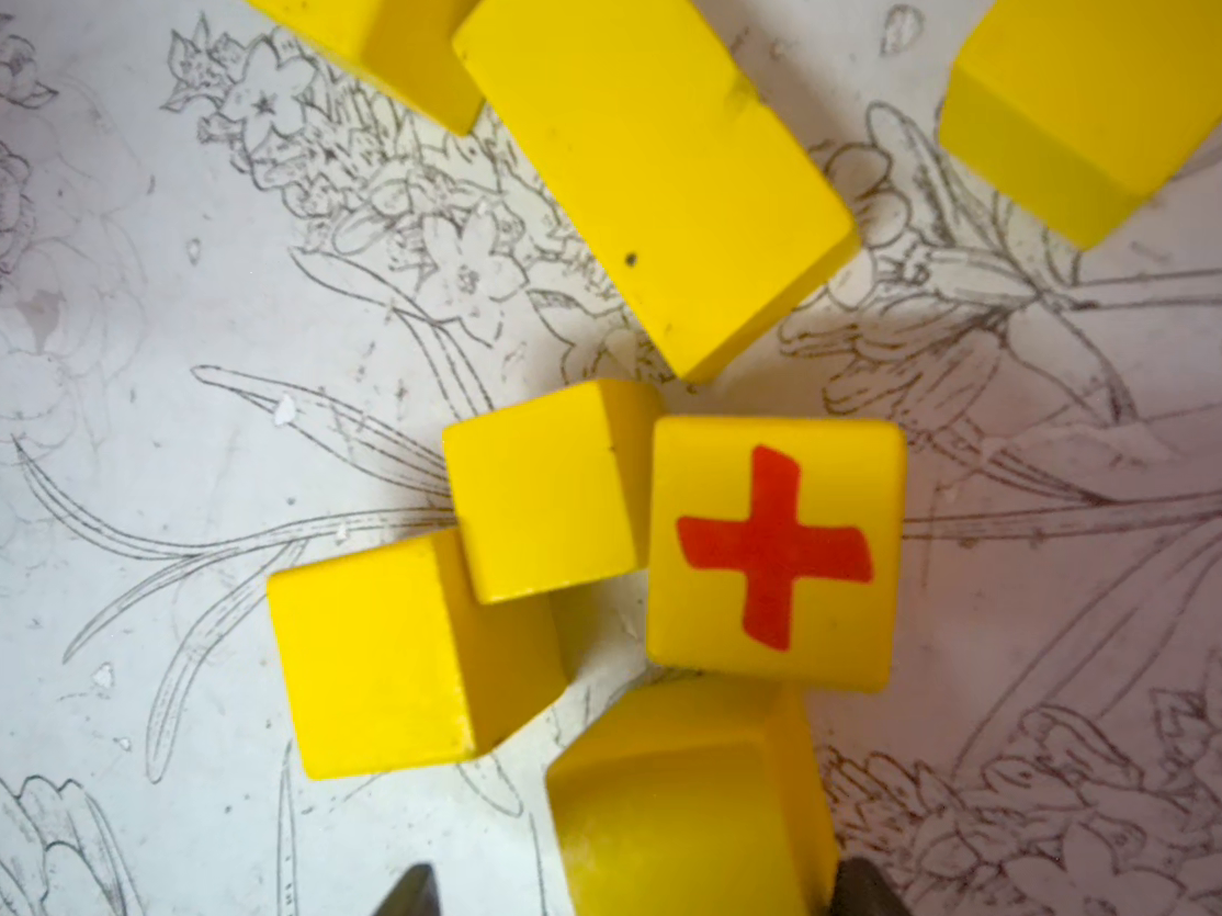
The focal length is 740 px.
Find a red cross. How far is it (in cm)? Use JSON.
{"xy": [773, 547], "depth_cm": 8.6}
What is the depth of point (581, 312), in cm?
12.3
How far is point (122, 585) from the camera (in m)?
0.160
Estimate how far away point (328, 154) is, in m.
0.137
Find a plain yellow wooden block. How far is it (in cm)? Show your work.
Pixel: (714, 223)
Edges: (557, 199), (735, 65)
Apparent size = sqrt((735 - 557)**2 + (199 - 65)**2) = 223 px
True size ~ 2.9 cm
Distance = focal length * true size / apparent size = 740 * 2.9 / 223 = 9.6 cm
